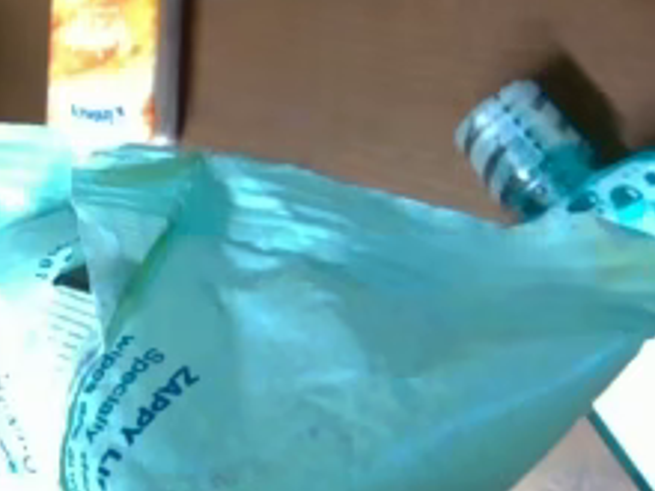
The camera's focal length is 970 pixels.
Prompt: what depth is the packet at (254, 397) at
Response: Approximately 7.8 cm

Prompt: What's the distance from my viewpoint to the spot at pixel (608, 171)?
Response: Approximately 31.8 cm

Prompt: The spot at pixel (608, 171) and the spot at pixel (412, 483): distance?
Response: Approximately 25.8 cm

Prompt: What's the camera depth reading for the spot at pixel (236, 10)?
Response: Approximately 38.6 cm

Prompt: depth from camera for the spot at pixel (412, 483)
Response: Approximately 7.6 cm

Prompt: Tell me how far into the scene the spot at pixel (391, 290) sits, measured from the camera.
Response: Approximately 8.6 cm

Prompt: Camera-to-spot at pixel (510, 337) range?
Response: Approximately 8.5 cm

